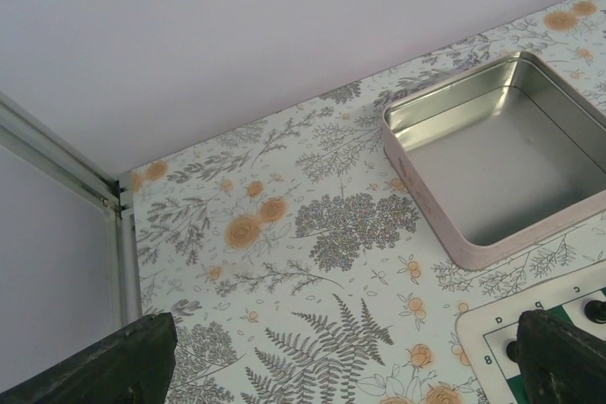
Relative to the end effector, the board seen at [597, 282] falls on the right.
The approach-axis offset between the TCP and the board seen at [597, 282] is 191 millimetres.
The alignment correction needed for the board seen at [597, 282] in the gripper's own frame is 226 millimetres to the right and 129 millimetres down.
